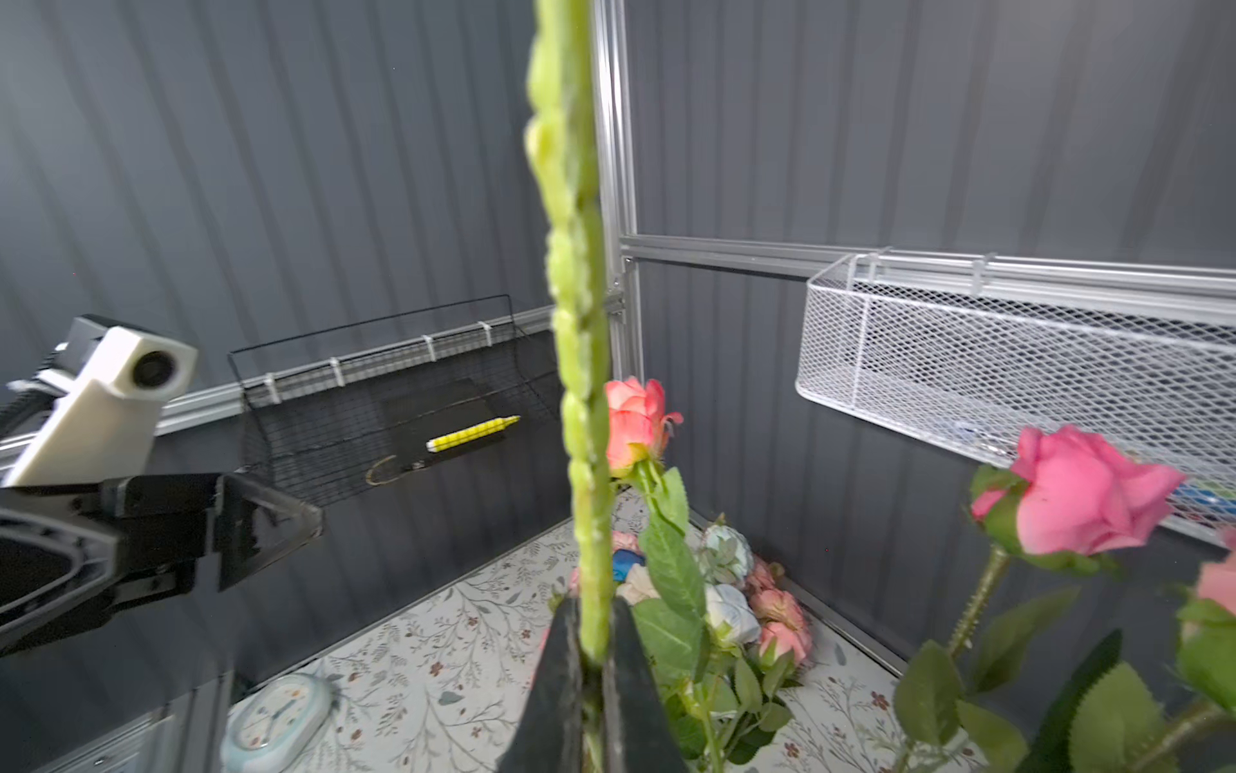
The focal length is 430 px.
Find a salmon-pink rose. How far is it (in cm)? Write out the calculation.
Location: (1092, 505)
Edge pixels: (1096, 552), (1098, 435)
Size in the image = √((1098 - 1096)² + (552 - 435)²) = 117 px
Real size ≈ 4.6 cm
Distance = focal length · real size / size in the image = 430 · 4.6 / 117 = 16.9 cm
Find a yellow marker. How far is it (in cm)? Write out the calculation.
Location: (496, 425)
Edge pixels: (426, 448), (519, 417)
Size in the image = √((519 - 426)² + (448 - 417)²) = 98 px
Real size ≈ 12.4 cm
Distance = focal length · real size / size in the image = 430 · 12.4 / 98 = 54.4 cm
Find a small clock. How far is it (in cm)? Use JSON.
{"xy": [277, 726], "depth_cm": 51.7}
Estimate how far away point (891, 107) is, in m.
0.415
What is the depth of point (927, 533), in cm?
49.9
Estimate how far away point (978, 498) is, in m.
0.209
